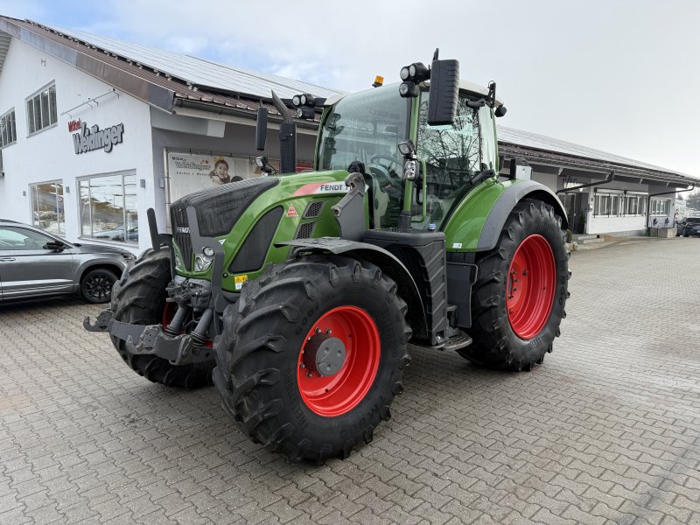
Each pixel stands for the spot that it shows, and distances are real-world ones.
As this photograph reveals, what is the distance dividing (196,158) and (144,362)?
6.04m

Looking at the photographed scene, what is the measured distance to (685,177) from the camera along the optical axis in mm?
26469

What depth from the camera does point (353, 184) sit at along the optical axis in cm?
367

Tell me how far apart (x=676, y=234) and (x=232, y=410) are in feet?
101

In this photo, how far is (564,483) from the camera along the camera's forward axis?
110 inches

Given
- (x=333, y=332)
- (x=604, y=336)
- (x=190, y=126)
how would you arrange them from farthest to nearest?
(x=190, y=126)
(x=604, y=336)
(x=333, y=332)

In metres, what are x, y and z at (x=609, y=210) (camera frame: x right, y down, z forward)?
(11.96, -2.40, 22.84)

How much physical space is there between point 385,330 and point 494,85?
8.70ft

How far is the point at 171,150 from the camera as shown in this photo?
348 inches

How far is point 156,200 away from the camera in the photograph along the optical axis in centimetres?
882

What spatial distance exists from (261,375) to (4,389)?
3.19 meters

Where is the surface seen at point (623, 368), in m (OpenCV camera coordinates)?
(2.63, 1.02, 4.77)

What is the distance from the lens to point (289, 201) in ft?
11.1

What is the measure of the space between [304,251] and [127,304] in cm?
152

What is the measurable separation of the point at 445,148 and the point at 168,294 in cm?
255

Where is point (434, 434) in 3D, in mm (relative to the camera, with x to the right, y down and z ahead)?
(581, 1183, 3408)

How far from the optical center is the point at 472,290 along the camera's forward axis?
408 cm

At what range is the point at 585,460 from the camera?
3.04 meters

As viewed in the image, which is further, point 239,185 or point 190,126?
point 190,126

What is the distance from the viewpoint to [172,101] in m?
7.42

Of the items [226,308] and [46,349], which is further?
[46,349]

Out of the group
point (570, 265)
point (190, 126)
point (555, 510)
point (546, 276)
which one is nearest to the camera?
point (555, 510)

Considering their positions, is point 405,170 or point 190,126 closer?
point 405,170
